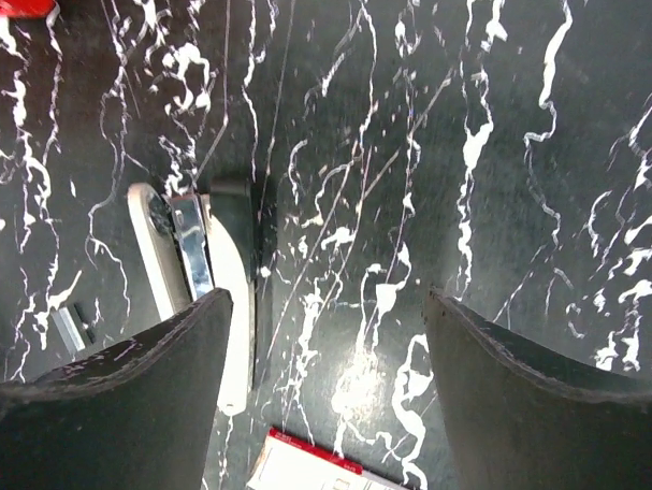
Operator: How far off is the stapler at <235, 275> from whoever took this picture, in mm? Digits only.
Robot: 254
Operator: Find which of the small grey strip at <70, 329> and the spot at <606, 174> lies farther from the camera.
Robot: small grey strip at <70, 329>
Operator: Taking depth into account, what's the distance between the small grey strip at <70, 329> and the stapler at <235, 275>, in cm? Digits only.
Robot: 13.7
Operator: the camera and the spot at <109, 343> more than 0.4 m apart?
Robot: no
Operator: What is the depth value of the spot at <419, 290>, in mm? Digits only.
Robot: 270
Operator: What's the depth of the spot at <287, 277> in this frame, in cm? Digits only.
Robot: 27.7
